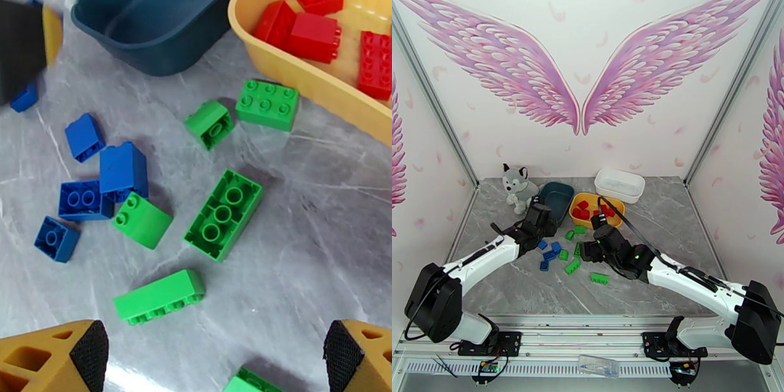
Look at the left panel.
Depth-wise, along the approach, the yellow tub at <369, 113> lies in front of the fingers by 16 cm.
With respect to the gripper tips, the lateral displacement of the yellow tub at <369, 113> is 11 cm right.
In this camera frame, the fingers aim at the yellow tub at <369, 113> once they move up.
